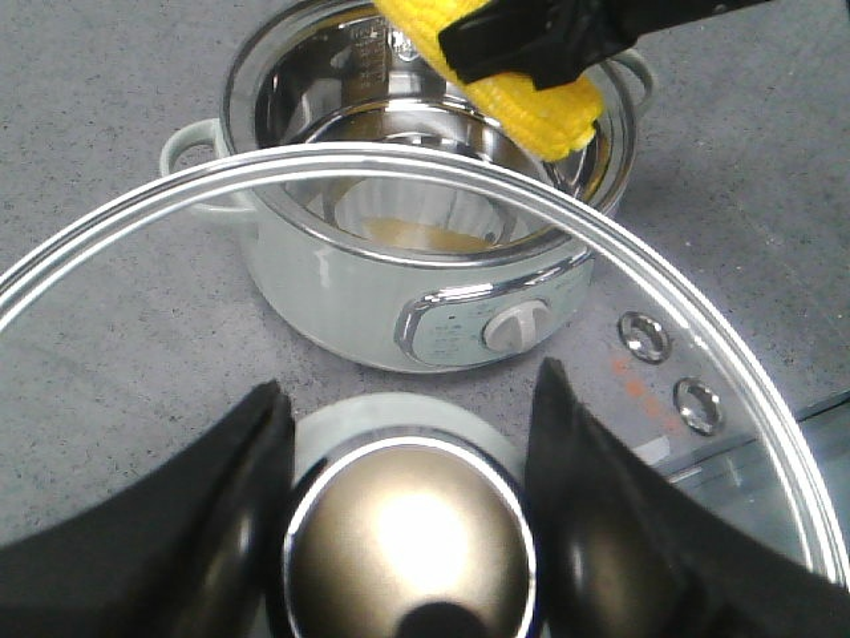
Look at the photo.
Relative to the camera, the corn sits at a depth of 35.6 cm.
The vector from the corn seen at (550, 120) to the knob seen at (518, 326) has a length of 11.4 cm.
The physical width of the knob comes out to 3.9 cm.
The range from the camera to the knob is 34.7 cm.
